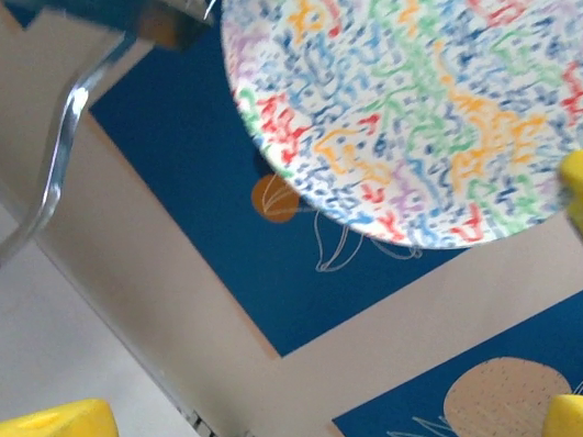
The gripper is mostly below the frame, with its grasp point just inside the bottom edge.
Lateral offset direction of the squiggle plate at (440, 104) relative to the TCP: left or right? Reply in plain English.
Easy: right.
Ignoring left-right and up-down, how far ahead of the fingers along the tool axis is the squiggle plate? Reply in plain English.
About 20.0 cm, forward only.
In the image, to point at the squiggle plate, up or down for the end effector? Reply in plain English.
I'd say up.
